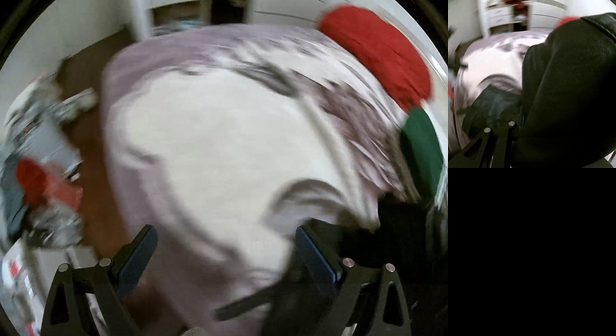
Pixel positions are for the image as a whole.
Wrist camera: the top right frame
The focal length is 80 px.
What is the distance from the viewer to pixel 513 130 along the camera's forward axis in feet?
0.234

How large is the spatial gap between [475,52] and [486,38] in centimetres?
39.8

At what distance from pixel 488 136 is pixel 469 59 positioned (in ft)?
2.389

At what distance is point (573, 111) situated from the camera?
4.9cm

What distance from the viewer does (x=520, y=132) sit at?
6.9 cm

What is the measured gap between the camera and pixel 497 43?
0.706 metres

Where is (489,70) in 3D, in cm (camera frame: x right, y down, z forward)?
(-25.5, -8.3, 43.8)

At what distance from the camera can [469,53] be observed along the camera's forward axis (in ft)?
2.000

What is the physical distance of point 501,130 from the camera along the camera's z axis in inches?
2.61

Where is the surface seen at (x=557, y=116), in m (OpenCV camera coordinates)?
(0.020, 0.024, 0.055)

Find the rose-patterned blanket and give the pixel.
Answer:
[487, 67]

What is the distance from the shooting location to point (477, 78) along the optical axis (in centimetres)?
39.7

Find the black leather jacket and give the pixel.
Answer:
(574,84)

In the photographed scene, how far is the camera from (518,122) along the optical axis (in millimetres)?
83
